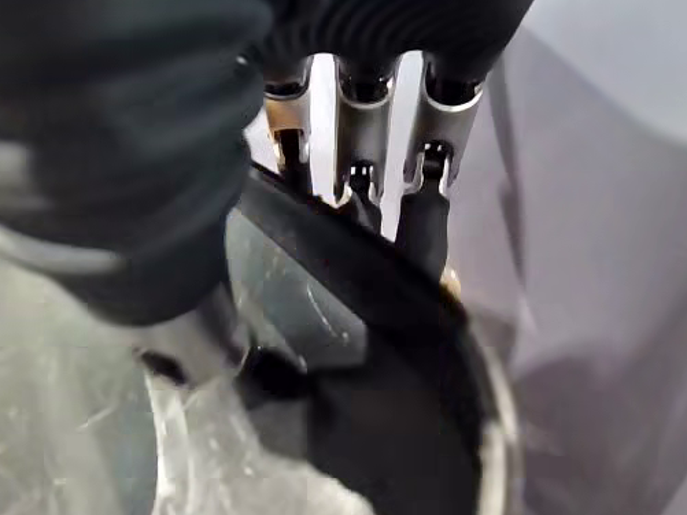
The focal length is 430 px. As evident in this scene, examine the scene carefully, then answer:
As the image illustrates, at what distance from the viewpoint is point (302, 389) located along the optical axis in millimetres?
165

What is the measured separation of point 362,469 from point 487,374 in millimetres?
50

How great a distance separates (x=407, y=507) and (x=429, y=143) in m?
0.107

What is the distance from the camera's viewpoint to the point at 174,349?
0.108 metres

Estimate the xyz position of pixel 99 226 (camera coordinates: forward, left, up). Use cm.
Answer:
(6.5, 3.7, 0.5)

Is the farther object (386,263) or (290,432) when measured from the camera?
(290,432)

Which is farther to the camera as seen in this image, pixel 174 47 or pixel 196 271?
pixel 196 271

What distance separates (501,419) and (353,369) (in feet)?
0.157

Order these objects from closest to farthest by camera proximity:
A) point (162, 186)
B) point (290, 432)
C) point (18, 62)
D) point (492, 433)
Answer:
point (18, 62), point (162, 186), point (492, 433), point (290, 432)

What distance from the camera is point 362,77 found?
113 millimetres

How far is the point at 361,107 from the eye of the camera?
126 millimetres

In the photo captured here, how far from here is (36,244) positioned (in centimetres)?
6.6

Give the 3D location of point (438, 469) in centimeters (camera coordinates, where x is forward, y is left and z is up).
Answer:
(12.0, -2.6, -5.8)

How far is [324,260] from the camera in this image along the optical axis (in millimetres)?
126

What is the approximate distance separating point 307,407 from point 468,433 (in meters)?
0.062

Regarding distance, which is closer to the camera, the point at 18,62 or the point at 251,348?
the point at 18,62

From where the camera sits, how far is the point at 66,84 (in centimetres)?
4.7

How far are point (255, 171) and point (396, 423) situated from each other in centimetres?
8.9

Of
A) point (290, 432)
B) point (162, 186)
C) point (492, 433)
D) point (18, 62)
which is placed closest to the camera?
point (18, 62)

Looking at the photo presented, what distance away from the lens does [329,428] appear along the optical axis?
0.459 feet

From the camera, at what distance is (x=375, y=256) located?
0.120m

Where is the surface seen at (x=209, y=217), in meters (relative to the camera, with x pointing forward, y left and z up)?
(0.077, 0.024, 0.007)

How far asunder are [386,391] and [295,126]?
0.086 meters
